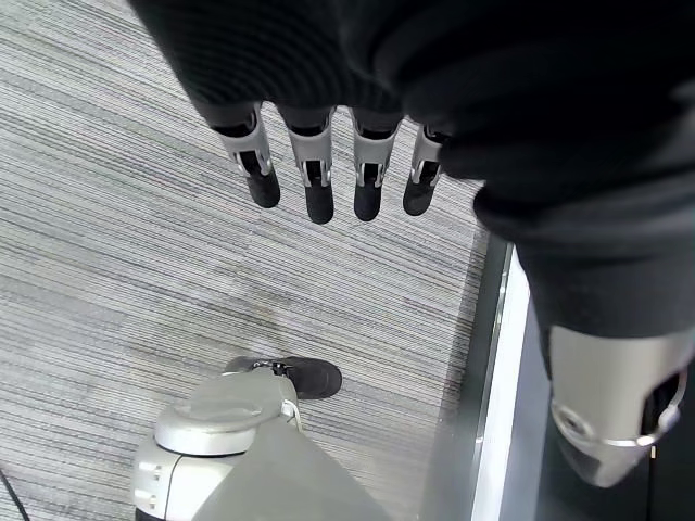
Q1. Determine whether the spot at pixel (28, 168) is positioned at a distance of less than 97 centimetres from the camera. (yes/no)
A1. yes

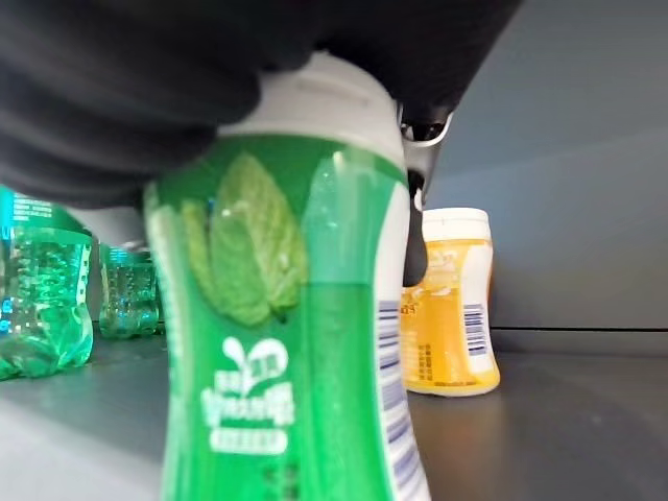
Q2. Determine whether the spot at pixel (636, 85) is positioned at a distance of less than 9.8 centimetres from the camera. (yes/no)
A2. no

